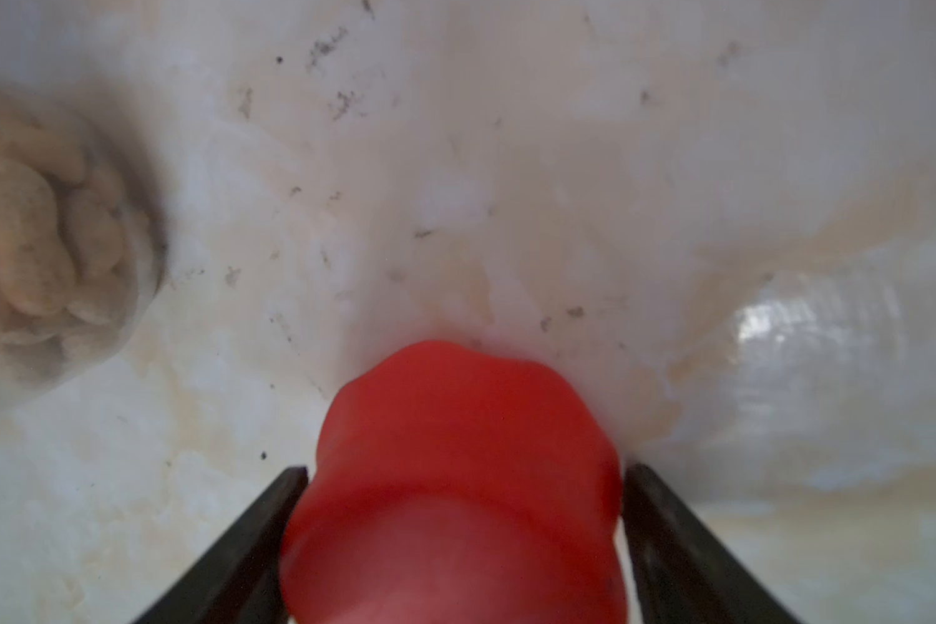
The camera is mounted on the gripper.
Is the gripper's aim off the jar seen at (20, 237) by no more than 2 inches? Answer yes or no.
No.
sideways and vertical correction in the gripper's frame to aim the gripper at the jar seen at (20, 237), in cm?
It's 9.4 centimeters left and 5.2 centimeters up.
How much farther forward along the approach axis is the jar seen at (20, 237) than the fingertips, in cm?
I'd say 1.7 centimeters.
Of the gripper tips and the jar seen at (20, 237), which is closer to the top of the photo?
The jar seen at (20, 237) is closer to the top edge than the gripper tips.
